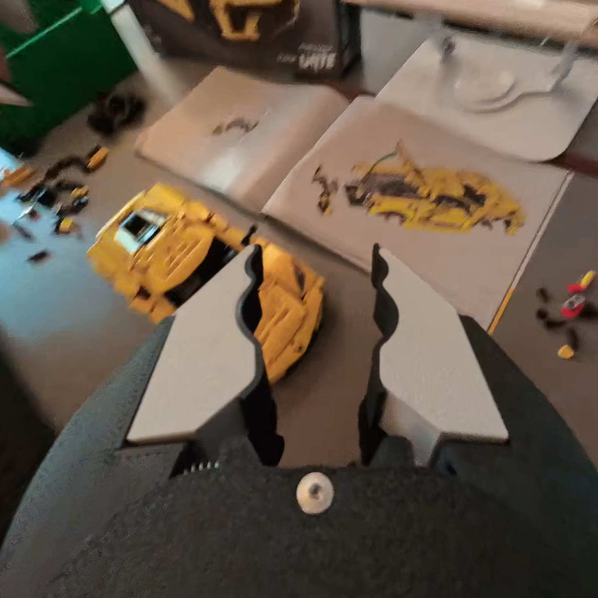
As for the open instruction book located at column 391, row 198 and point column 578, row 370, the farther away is the open instruction book located at column 391, row 198.
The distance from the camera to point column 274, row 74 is 457 mm.
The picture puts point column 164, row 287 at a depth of 271 mm.
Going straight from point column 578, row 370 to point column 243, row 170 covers 381 mm.
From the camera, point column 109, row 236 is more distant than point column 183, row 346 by 251 mm.
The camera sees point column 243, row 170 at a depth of 372 mm.
